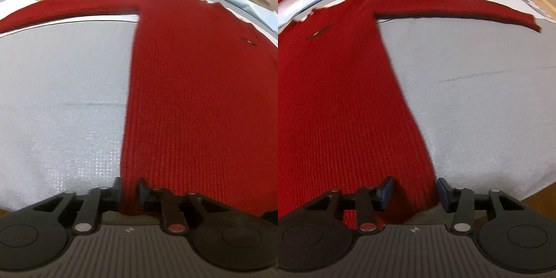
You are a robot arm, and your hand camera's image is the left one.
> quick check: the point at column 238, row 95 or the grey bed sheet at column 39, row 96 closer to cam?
The grey bed sheet at column 39, row 96 is in front.
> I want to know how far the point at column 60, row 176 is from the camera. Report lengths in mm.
Roughly 169 millimetres.
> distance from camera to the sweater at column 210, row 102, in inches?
Around 8.1 inches.
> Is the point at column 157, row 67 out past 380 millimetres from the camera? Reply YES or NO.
NO
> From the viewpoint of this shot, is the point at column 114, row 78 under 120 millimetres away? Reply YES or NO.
NO
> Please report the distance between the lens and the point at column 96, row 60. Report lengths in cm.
Roughly 22.2 centimetres from the viewpoint.
